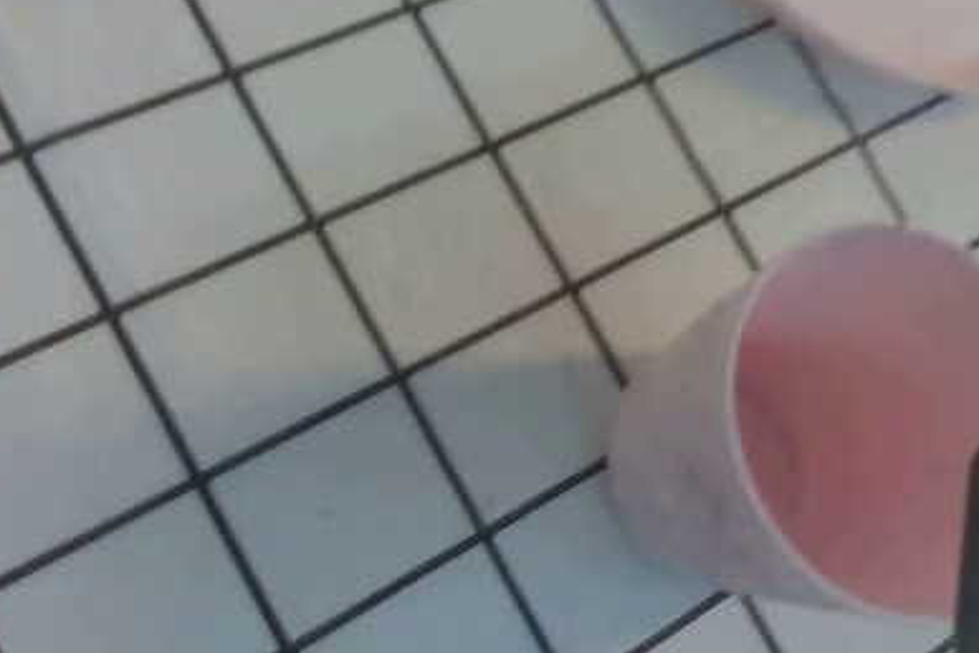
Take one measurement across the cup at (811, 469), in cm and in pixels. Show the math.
Physical span ≈ 8.1 cm
Edges: (730, 589), (962, 248)
Apparent span = sqrt((962 - 730)^2 + (589 - 248)^2) = 412 px
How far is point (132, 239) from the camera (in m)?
0.33
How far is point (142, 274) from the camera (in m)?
0.33
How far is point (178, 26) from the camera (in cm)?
35.4
